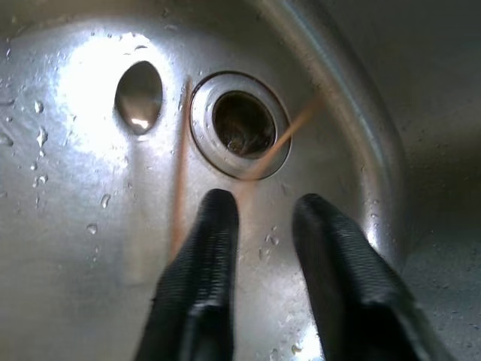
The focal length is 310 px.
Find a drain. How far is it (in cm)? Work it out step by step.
Location: (237, 119)
Endpoints: (200, 86), (265, 151)
Apparent span = sqrt((265 - 200)**2 + (151 - 86)**2) = 92 px
Real span ~ 7.9 cm
Depth = focal length * real span / apparent span = 310 * 7.9 / 92 = 26.6 cm
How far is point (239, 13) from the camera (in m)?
0.276
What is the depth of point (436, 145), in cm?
26.7
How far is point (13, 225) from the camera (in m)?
0.171
